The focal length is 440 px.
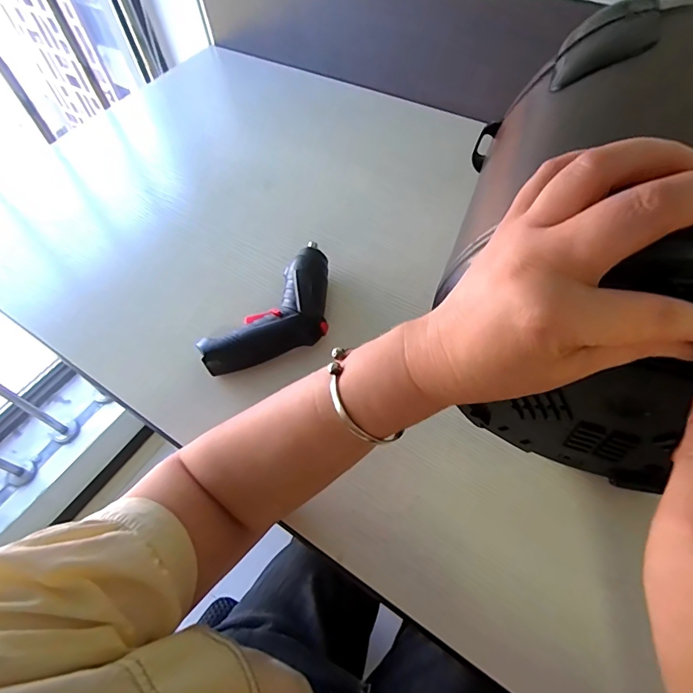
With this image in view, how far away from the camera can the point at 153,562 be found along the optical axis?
0.790 ft

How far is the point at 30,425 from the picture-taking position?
110.2 cm

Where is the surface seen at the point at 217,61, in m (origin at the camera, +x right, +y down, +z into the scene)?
(-0.258, -0.568, 0.878)

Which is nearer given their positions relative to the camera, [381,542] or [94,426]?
[381,542]

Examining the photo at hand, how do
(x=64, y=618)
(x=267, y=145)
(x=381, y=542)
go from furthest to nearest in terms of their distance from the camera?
1. (x=267, y=145)
2. (x=381, y=542)
3. (x=64, y=618)

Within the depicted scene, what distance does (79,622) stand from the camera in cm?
20.7

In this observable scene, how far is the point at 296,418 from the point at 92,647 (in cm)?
14.3

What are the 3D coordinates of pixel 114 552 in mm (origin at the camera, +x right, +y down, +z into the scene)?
(-122, 109, 232)

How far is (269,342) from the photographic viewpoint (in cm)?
43.0

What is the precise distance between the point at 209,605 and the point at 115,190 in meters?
0.805

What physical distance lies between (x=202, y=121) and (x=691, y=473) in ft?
3.350

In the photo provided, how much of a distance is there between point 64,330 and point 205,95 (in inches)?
22.06

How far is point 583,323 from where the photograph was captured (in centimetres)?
15.8

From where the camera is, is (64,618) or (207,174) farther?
(207,174)

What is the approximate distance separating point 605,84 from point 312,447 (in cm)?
28.1

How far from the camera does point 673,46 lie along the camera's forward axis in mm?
239

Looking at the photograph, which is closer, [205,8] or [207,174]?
[205,8]

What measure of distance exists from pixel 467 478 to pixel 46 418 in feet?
3.699

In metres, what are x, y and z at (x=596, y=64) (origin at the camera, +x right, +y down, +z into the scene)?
(0.148, -0.167, 0.260)

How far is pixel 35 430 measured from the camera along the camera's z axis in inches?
42.55

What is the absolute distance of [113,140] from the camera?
867mm

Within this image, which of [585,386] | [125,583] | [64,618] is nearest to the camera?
[64,618]

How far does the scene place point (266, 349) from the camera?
1.415 feet
